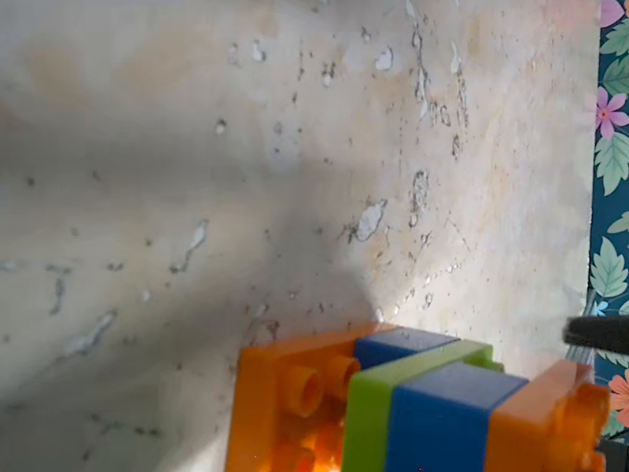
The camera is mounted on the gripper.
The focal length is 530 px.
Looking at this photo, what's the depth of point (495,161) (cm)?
25.9
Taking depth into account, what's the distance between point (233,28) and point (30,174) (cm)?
4.7
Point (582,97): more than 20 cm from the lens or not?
Yes
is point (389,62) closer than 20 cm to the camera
Yes
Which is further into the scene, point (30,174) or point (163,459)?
point (163,459)
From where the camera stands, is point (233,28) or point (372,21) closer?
point (233,28)
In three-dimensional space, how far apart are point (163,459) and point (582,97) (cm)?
49.4
